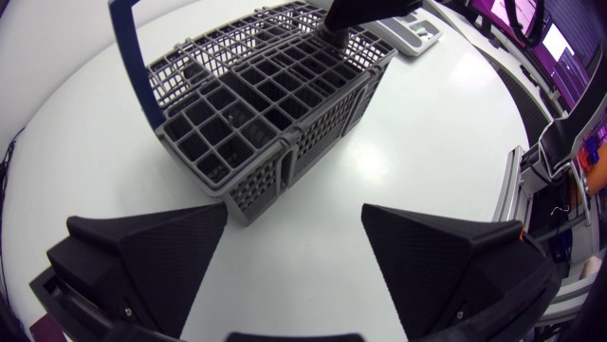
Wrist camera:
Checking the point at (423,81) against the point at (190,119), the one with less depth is the point at (190,119).
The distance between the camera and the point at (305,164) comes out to 22 centimeters.
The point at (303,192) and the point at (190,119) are 14 centimeters apart.
